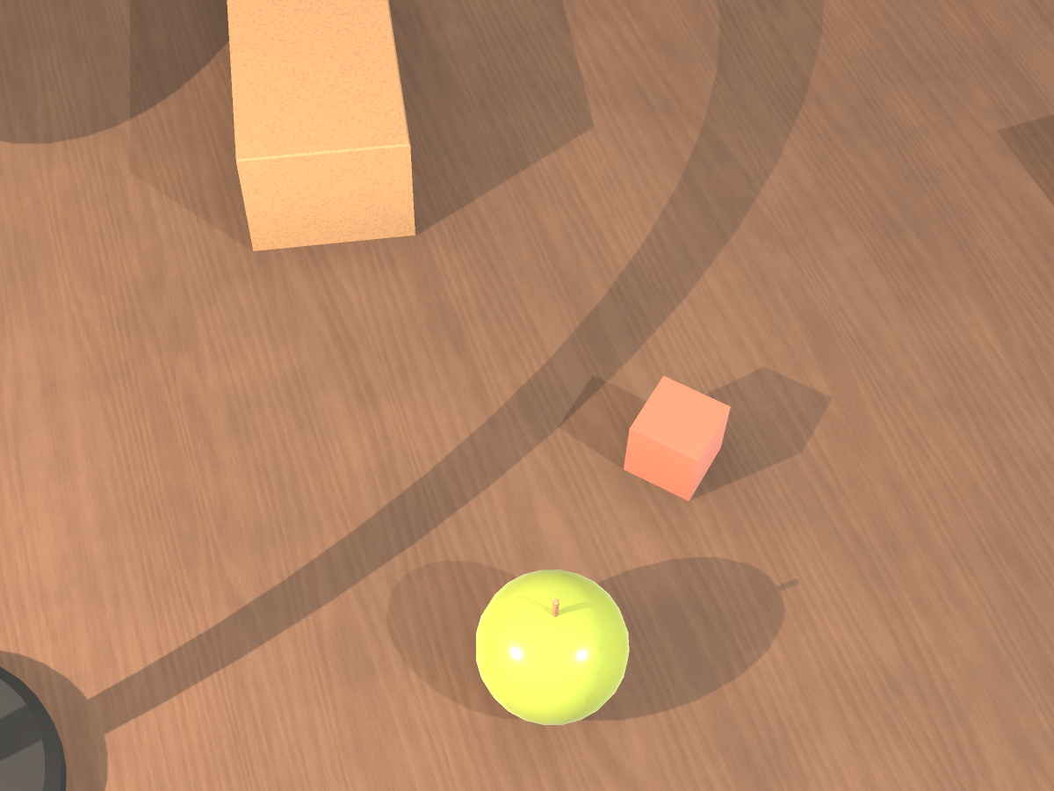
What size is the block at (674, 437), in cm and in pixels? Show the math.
Real size ≈ 4.5 cm
Endpoints: (653, 483), (697, 392)
Size in pixels = √((697 - 653)² + (483 - 392)²) = 101 px
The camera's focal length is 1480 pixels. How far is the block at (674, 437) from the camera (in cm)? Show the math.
Depth = focal length × real size / size in pixels = 1480 × 4.5 / 101 = 65.9 cm
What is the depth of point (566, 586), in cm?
56.9
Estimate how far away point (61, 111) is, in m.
0.783
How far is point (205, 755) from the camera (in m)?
0.582
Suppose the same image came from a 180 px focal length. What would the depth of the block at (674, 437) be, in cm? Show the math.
Depth = focal length × real size / size in pixels = 180 × 4.5 / 101 = 8.0 cm
